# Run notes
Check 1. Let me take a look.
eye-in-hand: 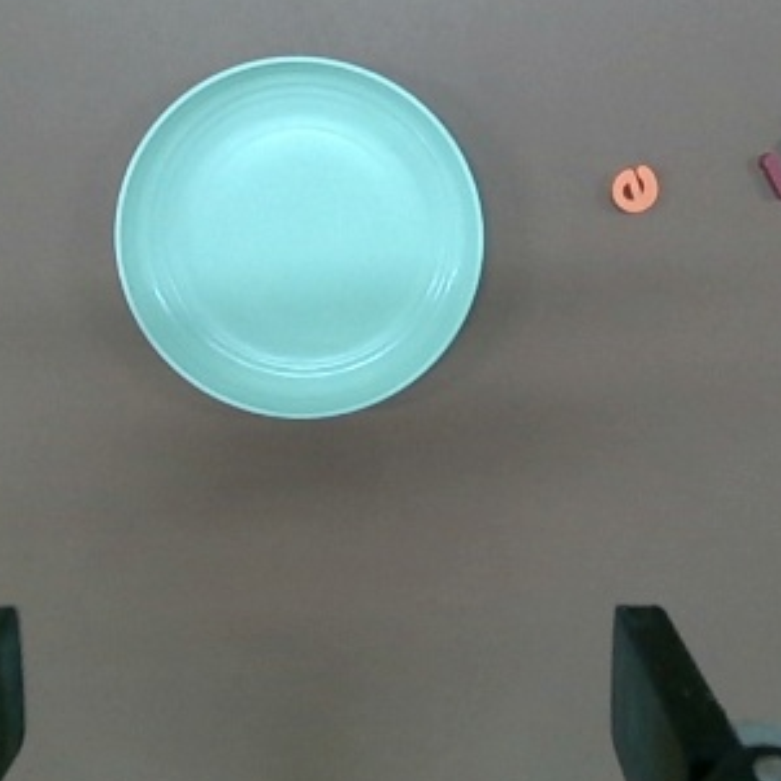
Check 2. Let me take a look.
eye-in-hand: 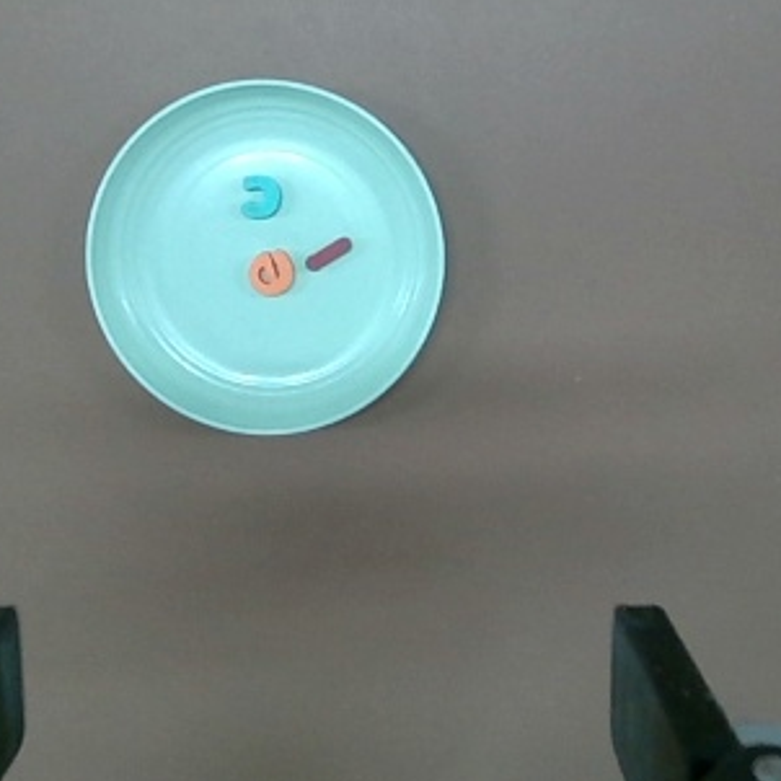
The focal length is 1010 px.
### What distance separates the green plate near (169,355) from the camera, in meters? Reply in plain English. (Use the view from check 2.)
The camera is 0.569 m from the green plate near (169,355).

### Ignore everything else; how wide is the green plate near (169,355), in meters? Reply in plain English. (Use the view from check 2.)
Around 0.199 m, I'd say.

